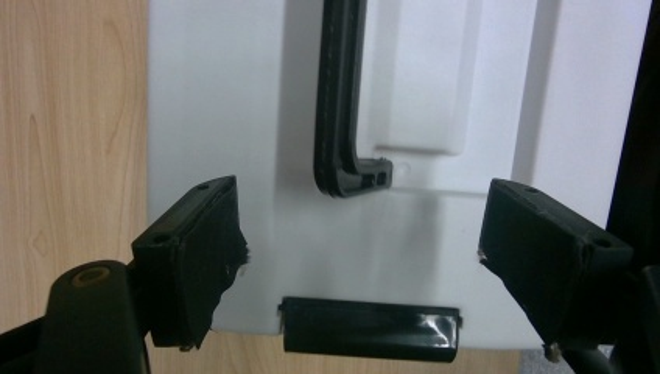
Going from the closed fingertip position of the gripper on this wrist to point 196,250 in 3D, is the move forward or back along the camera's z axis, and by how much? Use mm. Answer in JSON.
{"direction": "back", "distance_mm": 40}

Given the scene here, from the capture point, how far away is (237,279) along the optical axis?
0.127m

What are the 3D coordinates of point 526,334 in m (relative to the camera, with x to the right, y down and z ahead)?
(0.077, 0.057, 0.131)

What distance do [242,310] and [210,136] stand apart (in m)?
0.067

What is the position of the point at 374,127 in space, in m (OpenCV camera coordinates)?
(0.016, -0.022, 0.122)

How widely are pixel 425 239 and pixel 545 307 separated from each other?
5.2 cm

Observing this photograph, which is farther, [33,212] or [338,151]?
[33,212]

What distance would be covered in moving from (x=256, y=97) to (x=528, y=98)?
9.9cm

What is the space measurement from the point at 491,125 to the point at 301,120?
0.229ft

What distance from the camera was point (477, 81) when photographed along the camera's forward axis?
12.2 centimetres

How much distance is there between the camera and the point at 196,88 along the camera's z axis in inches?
4.66

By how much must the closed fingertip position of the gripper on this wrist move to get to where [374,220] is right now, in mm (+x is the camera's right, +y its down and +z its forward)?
(7, 5, 10)

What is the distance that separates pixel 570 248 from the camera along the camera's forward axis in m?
0.069

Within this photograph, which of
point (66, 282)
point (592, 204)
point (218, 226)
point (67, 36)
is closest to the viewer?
point (66, 282)

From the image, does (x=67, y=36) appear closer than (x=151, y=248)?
No

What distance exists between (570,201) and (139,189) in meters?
0.282

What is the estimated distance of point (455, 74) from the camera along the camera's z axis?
0.397 ft

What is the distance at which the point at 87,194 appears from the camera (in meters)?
0.270

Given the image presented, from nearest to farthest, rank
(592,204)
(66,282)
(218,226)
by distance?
(66,282) < (218,226) < (592,204)

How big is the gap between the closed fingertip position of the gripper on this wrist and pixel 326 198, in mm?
15

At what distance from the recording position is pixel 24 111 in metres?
0.259

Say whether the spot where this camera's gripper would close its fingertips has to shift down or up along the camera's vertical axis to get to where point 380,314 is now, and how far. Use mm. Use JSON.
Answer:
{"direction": "down", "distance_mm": 40}

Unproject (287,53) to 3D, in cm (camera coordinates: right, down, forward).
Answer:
(-1.5, -4.6, 11.7)

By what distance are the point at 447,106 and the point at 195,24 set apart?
0.093m

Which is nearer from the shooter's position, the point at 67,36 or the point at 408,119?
the point at 408,119

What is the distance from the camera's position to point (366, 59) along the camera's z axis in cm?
11.9

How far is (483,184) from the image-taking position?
0.126 meters
